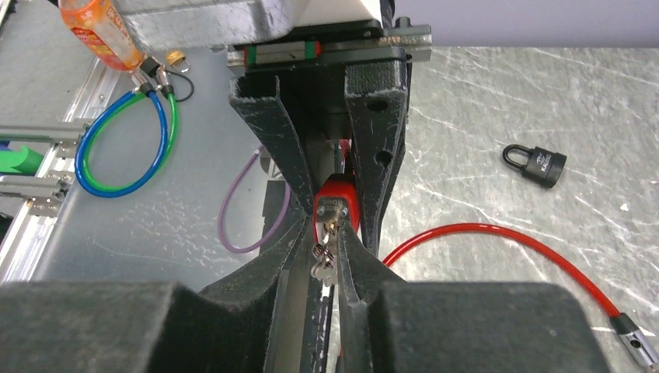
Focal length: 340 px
Is the small black padlock small enough across to fit a 10 centimeters opening?
[1] Yes [2] No
1
What's the range from the camera to the small black padlock?
[1] 28.1 centimeters [2] 52.2 centimeters
2
